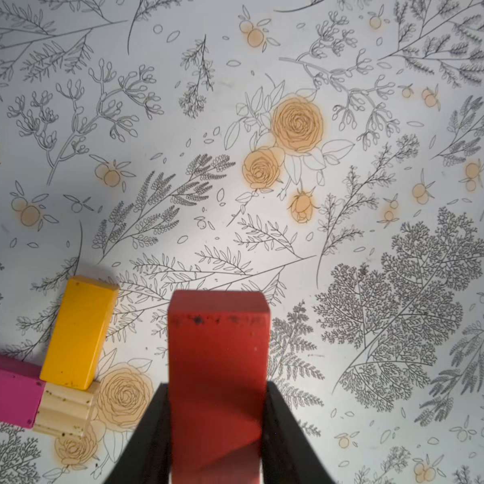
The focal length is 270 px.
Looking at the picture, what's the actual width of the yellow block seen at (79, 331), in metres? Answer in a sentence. The breadth of the yellow block seen at (79, 331) is about 0.031 metres.
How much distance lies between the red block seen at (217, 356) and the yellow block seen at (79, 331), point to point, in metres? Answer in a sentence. The yellow block seen at (79, 331) lies at a distance from the red block seen at (217, 356) of about 0.122 metres.
